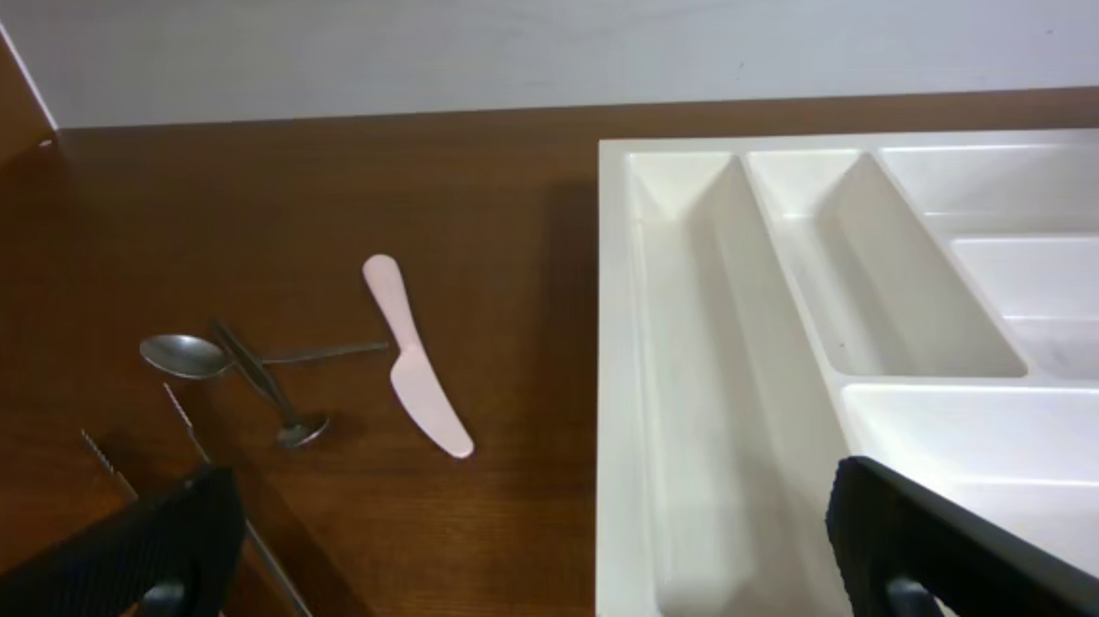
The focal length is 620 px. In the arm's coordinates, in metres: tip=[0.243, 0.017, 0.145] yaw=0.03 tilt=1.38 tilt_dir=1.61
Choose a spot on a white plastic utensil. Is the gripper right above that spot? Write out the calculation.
White plastic utensil: at (412, 376)
Going straight down, the gripper lands: below the image
Gap right in the image ≈ -0.076 m
Gap up in the image ≈ 0.174 m
Image right, in the arm's axes = (cos(yaw), sin(yaw)) = (cos(0.03), sin(0.03)) = (1.000, 0.030)
Image up, in the arm's axes = (-sin(yaw), cos(yaw)) = (-0.030, 1.000)
Move = gap right × image right + gap up × image up = -0.076 × (1.000, 0.030) + 0.174 × (-0.030, 1.000) = (-0.081, 0.172) m
New position = tip + move = (0.243, 0.017) + (-0.081, 0.172) = (0.162, 0.189) m
Length of the move = √((-0.081)² + 0.172²) = 0.190 m
Lined up (within 0.02 m)? 0.190 ≥ 0.02, so no
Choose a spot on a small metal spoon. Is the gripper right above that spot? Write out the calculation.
Small metal spoon: at (182, 355)
Going straight down, the gripper lands: below the image
Gap right in the image ≈ -0.210 m
Gap up in the image ≈ 0.194 m
Image right, in the arm's axes = (cos(yaw), sin(yaw)) = (cos(0.03), sin(0.03)) = (1.000, 0.030)
Image up, in the arm's axes = (-sin(yaw), cos(yaw)) = (-0.030, 1.000)
Move = gap right × image right + gap up × image up = -0.210 × (1.000, 0.030) + 0.194 × (-0.030, 1.000) = (-0.216, 0.188) m
New position = tip + move = (0.243, 0.017) + (-0.216, 0.188) = (0.027, 0.205) m
Length of the move = √((-0.216)² + 0.188²) = 0.286 m
Lined up (within 0.02 m)? 0.286 ≥ 0.02, so no
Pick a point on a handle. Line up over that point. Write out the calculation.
Handle: at (381, 273)
Going straight down, the gripper lands: below the image
Gap right in the image ≈ -0.112 m
Gap up in the image ≈ 0.266 m
Image right, in the arm's axes = (cos(yaw), sin(yaw)) = (cos(0.03), sin(0.03)) = (1.000, 0.030)
Image up, in the arm's axes = (-sin(yaw), cos(yaw)) = (-0.030, 1.000)
Move = gap right × image right + gap up × image up = -0.112 × (1.000, 0.030) + 0.266 × (-0.030, 1.000) = (-0.120, 0.263) m
New position = tip + move = (0.243, 0.017) + (-0.120, 0.263) = (0.123, 0.280) m
Length of the move = √((-0.120)² + 0.263²) = 0.289 m
Lined up before the move (within 0.02 m)? 0.289 ≥ 0.02, so no
